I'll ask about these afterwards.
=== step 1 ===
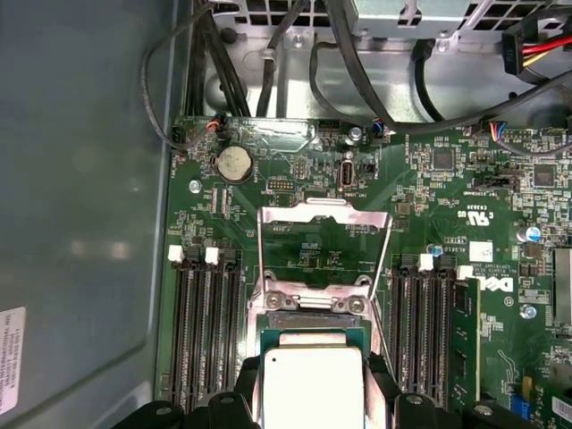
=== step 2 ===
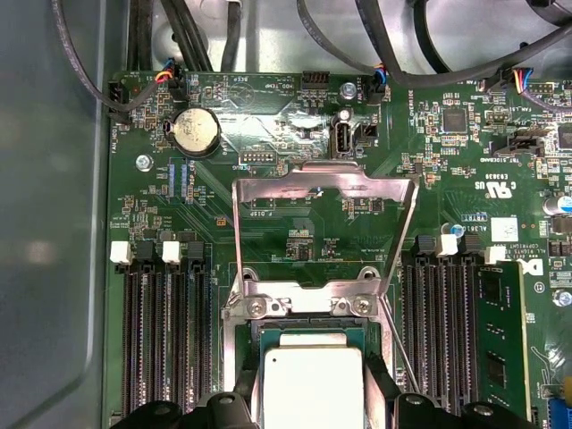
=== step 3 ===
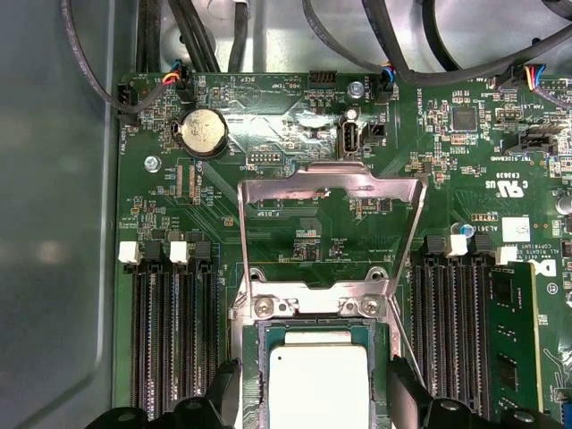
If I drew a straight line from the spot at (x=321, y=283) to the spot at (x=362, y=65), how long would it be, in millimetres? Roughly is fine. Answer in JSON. {"result_mm": 92}
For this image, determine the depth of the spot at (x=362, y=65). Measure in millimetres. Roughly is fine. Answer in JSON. {"result_mm": 132}
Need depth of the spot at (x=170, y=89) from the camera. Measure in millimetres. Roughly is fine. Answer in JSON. {"result_mm": 165}
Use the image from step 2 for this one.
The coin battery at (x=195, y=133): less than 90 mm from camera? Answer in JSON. {"result": false}
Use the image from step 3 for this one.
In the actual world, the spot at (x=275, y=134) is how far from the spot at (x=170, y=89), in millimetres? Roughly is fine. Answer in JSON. {"result_mm": 54}
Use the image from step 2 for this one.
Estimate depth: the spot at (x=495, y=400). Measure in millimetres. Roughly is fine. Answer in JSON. {"result_mm": 147}
